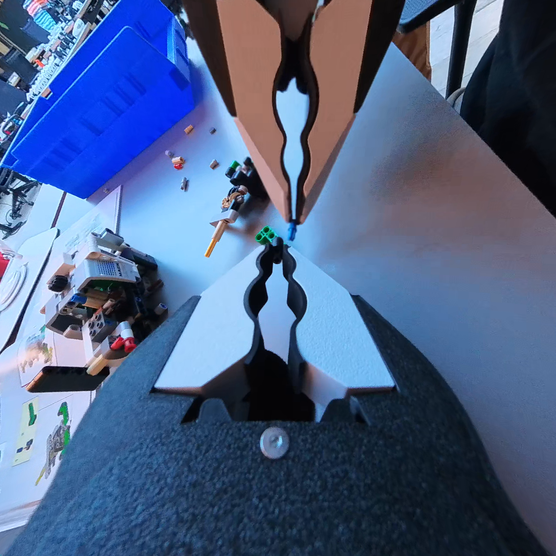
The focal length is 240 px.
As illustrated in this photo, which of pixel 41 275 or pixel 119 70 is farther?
pixel 41 275

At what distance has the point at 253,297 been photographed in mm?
101

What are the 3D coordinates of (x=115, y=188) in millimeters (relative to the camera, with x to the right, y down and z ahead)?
(-262, -145, 387)

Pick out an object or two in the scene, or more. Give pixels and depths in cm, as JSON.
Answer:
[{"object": "blue pin", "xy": [291, 233], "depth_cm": 15.6}, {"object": "yellow axle", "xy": [212, 245], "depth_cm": 19.7}, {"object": "green four-hole connector", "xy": [265, 234], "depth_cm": 18.6}, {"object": "partly built lego model", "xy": [101, 298], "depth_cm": 19.4}, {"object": "open instruction booklet", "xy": [38, 438], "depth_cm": 24.2}, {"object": "white table", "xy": [412, 236], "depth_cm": 14.1}]

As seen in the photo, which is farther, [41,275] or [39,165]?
[41,275]

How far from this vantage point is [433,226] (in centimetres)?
13.8

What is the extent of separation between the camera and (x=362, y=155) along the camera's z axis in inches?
7.00

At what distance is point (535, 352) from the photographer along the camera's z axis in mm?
101

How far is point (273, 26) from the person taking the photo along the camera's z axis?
100mm

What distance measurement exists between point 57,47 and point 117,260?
377.8 centimetres

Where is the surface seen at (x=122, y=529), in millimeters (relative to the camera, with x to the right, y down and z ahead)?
(-25, 41, 40)

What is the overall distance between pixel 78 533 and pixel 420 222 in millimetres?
172

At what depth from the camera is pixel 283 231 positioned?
19.0 cm

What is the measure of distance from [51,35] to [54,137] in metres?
4.401

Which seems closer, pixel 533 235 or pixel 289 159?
pixel 533 235

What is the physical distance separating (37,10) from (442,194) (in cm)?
592.4

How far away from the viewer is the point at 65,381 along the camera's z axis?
15.8 cm

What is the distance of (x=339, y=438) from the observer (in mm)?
51
